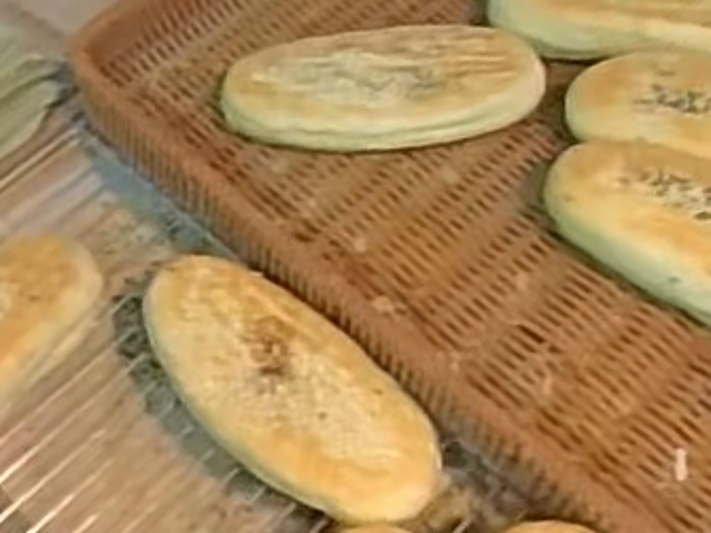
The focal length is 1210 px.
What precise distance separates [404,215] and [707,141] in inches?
5.41

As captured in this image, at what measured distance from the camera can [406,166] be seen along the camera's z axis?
572 millimetres

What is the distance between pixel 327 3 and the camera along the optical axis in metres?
0.632

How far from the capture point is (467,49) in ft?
1.864

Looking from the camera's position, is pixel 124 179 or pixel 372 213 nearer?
pixel 372 213

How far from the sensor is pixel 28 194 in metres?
0.602

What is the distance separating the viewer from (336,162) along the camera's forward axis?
1.888ft

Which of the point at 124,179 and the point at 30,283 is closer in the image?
the point at 30,283

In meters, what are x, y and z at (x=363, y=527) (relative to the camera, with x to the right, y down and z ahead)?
(0.003, 0.099, 0.459)

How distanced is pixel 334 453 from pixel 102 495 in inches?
4.78

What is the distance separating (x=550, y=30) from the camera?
1.892 feet

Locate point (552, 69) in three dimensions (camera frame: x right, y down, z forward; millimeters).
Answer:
(97, -97, 596)

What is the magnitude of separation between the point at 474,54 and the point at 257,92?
0.339ft

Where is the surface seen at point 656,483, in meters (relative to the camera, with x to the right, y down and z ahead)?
(0.118, 0.085, 0.480)

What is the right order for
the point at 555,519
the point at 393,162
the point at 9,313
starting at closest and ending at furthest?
the point at 555,519 < the point at 9,313 < the point at 393,162

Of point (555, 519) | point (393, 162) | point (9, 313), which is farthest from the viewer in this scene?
point (393, 162)

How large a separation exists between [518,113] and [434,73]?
0.145 feet

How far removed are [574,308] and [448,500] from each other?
0.100 m

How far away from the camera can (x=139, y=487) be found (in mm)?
547

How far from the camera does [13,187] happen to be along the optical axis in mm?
601

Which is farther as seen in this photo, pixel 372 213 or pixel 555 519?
pixel 372 213

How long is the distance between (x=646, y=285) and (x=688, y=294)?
0.061 feet

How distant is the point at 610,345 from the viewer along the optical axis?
1.678 feet
